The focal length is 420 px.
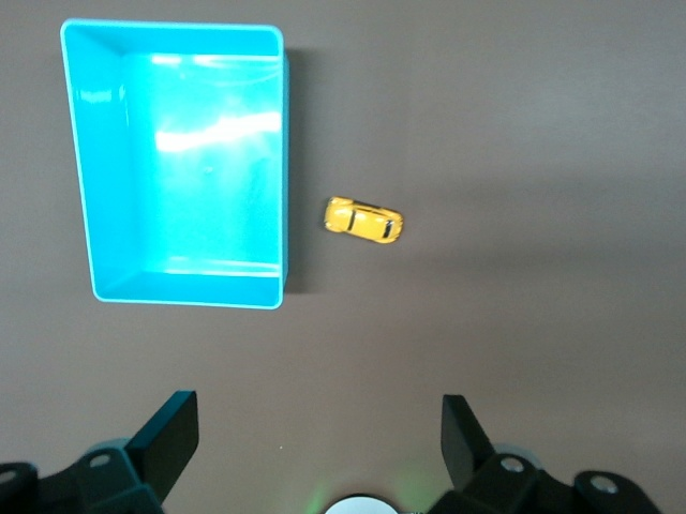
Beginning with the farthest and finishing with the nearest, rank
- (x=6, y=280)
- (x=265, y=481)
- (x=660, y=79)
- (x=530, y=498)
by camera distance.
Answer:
(x=265, y=481), (x=6, y=280), (x=660, y=79), (x=530, y=498)

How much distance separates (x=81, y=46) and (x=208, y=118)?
0.15 metres

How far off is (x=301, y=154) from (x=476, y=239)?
10.71 inches

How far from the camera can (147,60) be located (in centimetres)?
53.9

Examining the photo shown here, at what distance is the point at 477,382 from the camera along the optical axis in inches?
25.47

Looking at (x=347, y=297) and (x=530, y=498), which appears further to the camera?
(x=347, y=297)

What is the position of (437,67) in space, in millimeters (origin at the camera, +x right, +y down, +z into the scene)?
(118, -251, 534)

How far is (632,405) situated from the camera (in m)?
0.65

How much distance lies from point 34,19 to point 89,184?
0.24m

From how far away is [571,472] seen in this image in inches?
26.99

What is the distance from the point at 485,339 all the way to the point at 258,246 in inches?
14.41

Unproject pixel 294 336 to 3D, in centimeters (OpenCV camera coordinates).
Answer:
(-8.0, 11.5, 63.5)

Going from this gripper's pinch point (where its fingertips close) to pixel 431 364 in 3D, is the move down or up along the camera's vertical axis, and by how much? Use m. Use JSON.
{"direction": "down", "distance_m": 0.097}

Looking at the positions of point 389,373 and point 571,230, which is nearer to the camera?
point 571,230

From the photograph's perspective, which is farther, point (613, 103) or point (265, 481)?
point (265, 481)

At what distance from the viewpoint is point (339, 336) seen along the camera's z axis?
633mm

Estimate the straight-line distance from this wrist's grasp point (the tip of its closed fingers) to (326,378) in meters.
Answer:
0.50

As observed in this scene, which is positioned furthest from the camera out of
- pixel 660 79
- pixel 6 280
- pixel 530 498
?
pixel 6 280

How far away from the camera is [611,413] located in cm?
65.6

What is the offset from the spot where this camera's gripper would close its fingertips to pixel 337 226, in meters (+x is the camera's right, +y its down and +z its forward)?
(-0.002, -0.110, 0.405)

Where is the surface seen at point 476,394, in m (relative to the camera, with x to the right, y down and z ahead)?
(0.205, 0.210, 0.653)

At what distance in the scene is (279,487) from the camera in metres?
0.71

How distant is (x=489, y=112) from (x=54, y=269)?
0.66 meters

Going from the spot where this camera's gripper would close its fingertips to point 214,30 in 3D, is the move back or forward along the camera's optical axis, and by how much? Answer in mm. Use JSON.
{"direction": "forward", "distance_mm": 283}

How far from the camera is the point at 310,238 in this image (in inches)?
23.48

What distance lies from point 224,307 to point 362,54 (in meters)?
0.41

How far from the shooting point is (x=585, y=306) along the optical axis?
0.61 metres
